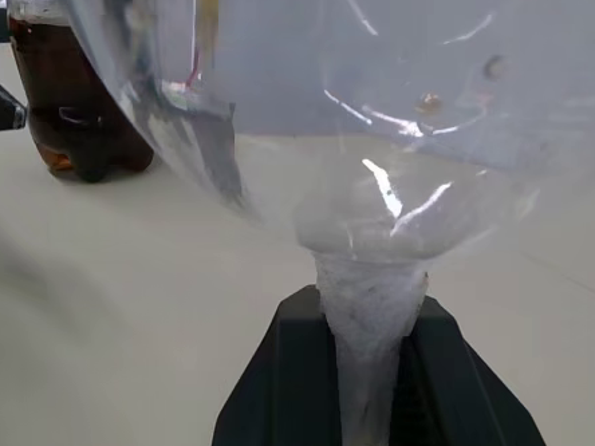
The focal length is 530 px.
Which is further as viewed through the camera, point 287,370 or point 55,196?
point 55,196

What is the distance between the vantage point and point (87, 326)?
189mm

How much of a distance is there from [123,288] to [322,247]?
6.45 inches

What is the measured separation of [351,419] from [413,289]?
0.074 ft

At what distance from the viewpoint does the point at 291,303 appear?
79 mm

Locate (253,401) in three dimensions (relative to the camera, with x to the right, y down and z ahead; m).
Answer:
(-0.005, 0.022, 0.064)

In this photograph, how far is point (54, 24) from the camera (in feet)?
0.851

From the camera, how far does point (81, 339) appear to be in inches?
7.17

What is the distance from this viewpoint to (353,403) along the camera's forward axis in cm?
7.6

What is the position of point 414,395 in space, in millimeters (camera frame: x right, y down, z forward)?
(15, 23, 67)

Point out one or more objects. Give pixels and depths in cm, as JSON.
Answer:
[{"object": "dark drink", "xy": [78, 117], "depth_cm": 27.5}]

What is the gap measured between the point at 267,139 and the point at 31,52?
0.809 ft

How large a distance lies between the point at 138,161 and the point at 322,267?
25.9 centimetres

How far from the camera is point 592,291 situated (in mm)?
234

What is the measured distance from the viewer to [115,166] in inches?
12.50

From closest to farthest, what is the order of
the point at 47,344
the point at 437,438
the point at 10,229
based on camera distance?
the point at 437,438 → the point at 47,344 → the point at 10,229

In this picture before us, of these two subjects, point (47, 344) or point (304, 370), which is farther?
point (47, 344)

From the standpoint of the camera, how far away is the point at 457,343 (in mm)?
72
